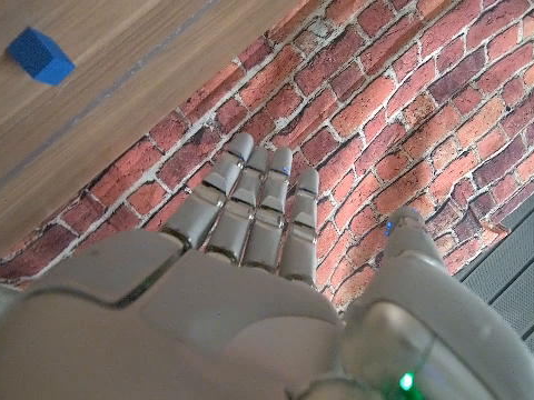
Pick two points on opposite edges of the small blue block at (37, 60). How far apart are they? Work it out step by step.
Real size ≈ 3.3 cm
Edge pixels: (26, 73), (55, 42)
Size in pixels = sqrt((55 - 26)^2 + (73 - 42)^2) = 42 px
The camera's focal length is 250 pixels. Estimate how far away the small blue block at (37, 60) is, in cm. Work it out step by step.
Distance = focal length * real size / size in pixels = 250 * 3.3 / 42 = 19.6 cm
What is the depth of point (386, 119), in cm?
68.2
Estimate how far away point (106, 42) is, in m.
0.262
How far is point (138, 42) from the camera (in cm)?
30.0
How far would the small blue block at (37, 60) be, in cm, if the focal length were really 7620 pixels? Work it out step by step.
Distance = focal length * real size / size in pixels = 7620 * 3.3 / 42 = 598.7 cm
